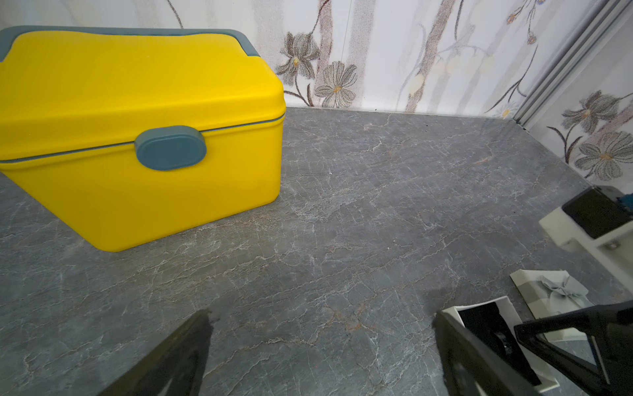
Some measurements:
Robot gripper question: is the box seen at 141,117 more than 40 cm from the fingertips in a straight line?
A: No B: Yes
A
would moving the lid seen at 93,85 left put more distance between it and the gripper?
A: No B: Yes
B
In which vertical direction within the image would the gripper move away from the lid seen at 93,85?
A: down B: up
A
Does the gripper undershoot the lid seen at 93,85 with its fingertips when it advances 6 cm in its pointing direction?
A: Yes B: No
A
